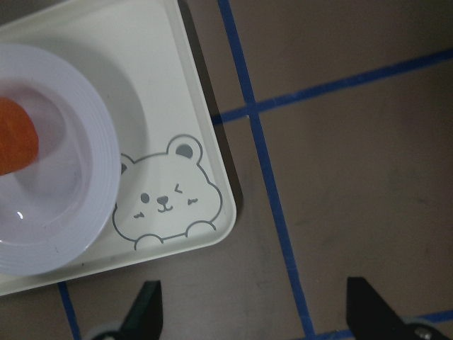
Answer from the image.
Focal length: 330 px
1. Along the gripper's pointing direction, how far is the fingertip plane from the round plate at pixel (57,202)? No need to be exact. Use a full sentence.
In the gripper's forward direction, the gap from the tips to the round plate at pixel (57,202) measures 7 inches.
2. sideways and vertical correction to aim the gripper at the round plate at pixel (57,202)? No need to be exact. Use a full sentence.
Along its own axes, the gripper should go toward the round plate at pixel (57,202) by 7 inches to the left and 0 inches up.
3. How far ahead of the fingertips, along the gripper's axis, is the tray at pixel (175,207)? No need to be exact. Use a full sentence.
The forward distance from the fingertips along the tool axis to the tray at pixel (175,207) is 7 inches.
